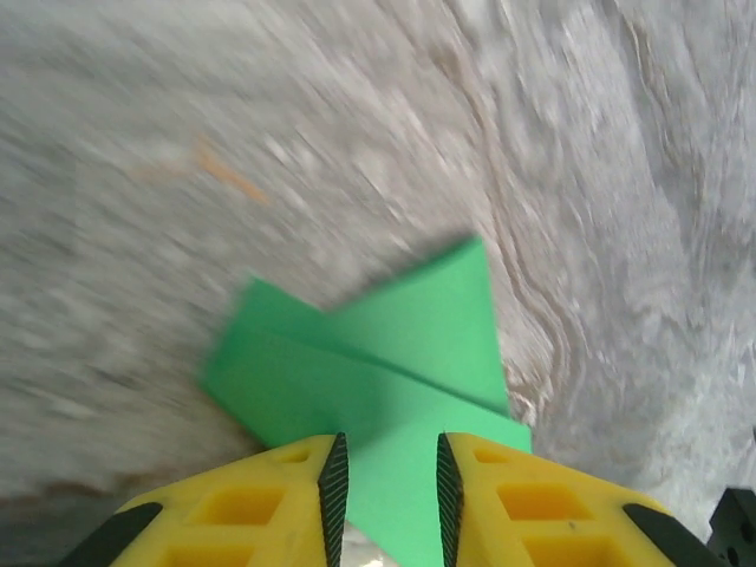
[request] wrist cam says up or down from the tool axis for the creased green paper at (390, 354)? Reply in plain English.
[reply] Shift up, then it points at the creased green paper at (390, 354).
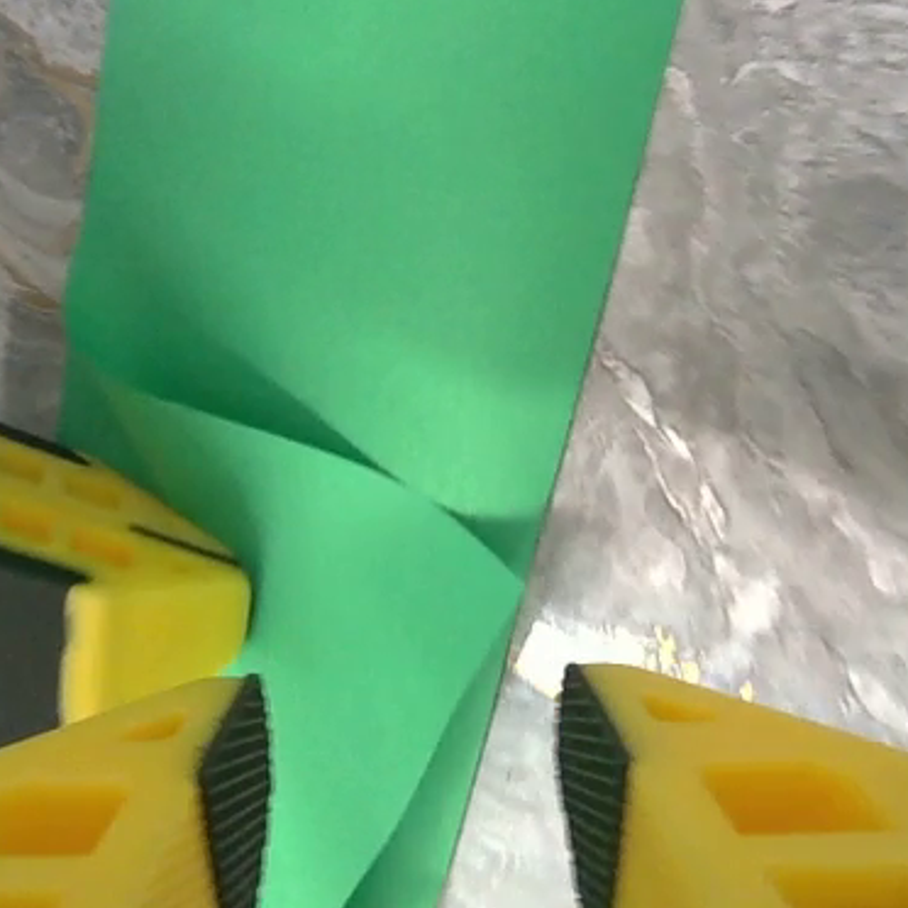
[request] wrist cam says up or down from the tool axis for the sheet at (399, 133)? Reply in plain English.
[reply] Shift up, then it points at the sheet at (399, 133).
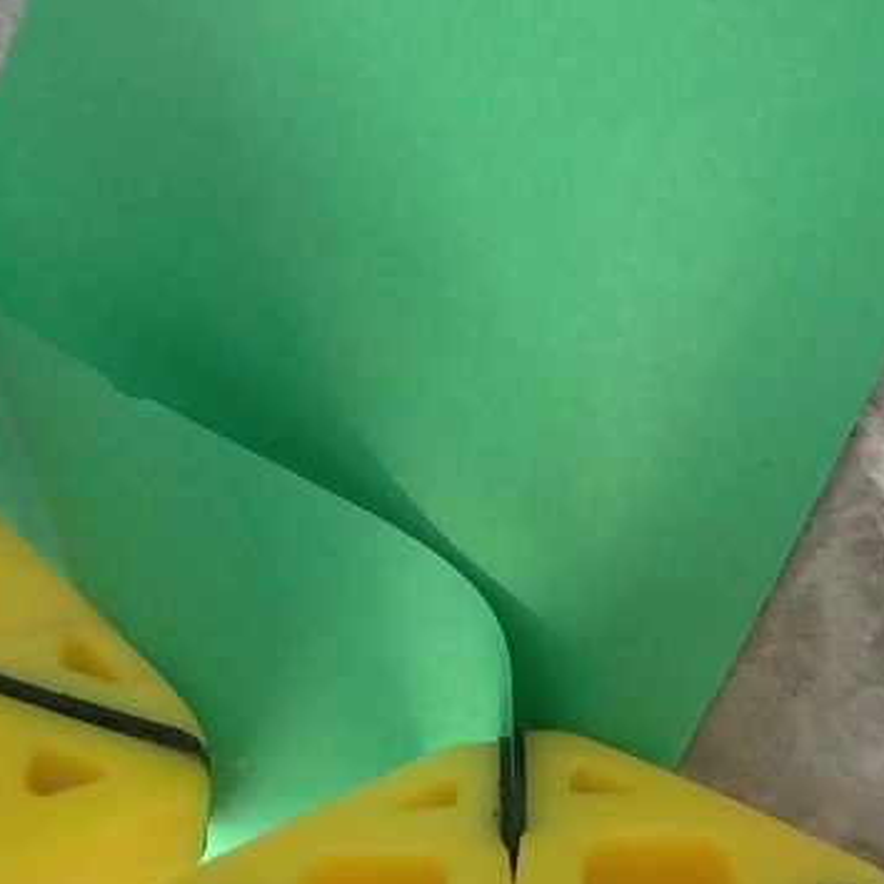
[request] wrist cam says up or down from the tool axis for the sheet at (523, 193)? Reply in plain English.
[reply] Shift up, then it points at the sheet at (523, 193).
